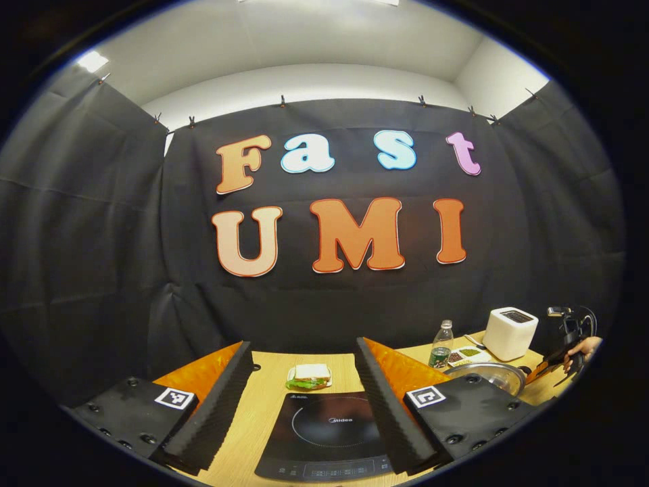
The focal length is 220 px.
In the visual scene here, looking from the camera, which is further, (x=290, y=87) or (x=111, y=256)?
(x=290, y=87)

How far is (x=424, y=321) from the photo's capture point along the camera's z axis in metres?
0.746

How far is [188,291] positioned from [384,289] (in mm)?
848

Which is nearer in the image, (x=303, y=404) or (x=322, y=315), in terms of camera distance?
(x=303, y=404)

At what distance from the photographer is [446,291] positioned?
74.4 cm

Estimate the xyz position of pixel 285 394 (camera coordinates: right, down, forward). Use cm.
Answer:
(-9.6, 50.4, 48.1)

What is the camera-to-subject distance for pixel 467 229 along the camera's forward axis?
0.748 m

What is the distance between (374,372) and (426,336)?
0.825m

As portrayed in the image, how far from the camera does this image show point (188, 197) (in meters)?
0.849

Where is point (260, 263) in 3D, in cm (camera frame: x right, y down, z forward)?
(-24.7, 8.9, 81.1)

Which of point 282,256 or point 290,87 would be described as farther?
point 290,87

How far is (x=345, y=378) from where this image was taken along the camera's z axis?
22.37 inches

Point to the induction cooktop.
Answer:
(326, 436)

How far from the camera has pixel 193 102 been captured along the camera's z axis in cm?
130.7

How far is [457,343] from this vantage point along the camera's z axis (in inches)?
26.08

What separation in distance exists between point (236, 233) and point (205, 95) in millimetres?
1665

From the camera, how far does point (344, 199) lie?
795mm

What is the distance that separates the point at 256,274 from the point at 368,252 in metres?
0.441
